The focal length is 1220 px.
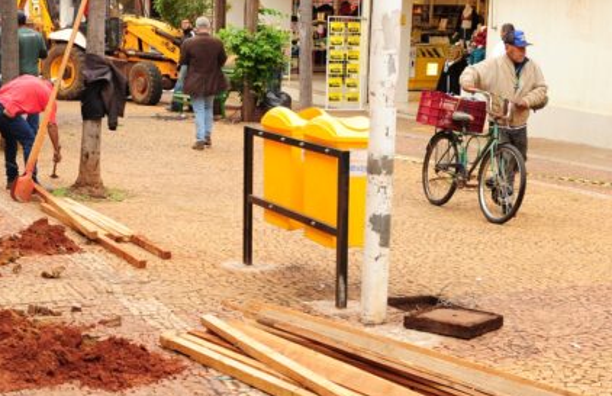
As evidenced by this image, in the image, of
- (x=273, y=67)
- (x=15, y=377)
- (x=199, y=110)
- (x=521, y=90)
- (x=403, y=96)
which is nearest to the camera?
(x=15, y=377)

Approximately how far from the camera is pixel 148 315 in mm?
7892

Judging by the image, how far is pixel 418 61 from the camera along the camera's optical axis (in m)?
28.3

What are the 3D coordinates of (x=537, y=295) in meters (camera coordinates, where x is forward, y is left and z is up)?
(8.80, -1.66, -0.70)

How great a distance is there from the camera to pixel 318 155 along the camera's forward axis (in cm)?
843

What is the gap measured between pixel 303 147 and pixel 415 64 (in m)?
20.2

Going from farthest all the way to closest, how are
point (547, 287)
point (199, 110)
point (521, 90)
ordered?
1. point (199, 110)
2. point (521, 90)
3. point (547, 287)

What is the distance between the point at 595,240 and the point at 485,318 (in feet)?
12.3

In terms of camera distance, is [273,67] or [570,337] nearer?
[570,337]

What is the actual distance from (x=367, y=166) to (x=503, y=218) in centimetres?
411

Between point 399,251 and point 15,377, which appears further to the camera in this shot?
point 399,251

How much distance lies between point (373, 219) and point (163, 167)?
8057mm

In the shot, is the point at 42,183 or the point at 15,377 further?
the point at 42,183

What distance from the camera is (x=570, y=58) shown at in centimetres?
2065

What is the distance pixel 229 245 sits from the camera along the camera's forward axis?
407 inches

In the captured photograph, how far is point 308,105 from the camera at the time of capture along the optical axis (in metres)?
21.5

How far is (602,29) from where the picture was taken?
1978cm

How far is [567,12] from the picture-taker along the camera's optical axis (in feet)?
67.6

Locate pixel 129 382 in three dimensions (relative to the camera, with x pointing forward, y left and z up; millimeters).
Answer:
(6435, 936, -978)

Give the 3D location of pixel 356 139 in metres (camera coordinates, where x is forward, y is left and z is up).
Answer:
(8.27, -0.34, 0.39)

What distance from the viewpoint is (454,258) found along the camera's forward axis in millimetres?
10023

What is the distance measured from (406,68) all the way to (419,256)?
58.6 ft

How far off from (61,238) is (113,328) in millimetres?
2555
